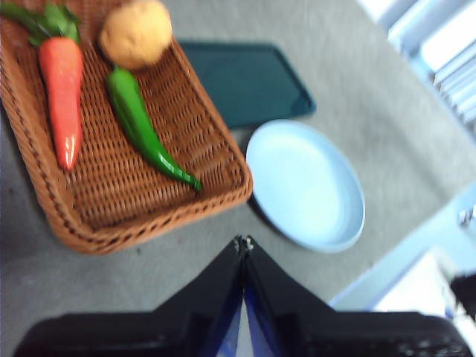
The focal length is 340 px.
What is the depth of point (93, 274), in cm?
30.0
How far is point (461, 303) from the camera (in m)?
0.51
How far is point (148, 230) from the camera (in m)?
0.27
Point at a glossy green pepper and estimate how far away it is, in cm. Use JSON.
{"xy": [143, 126], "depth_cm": 35.5}
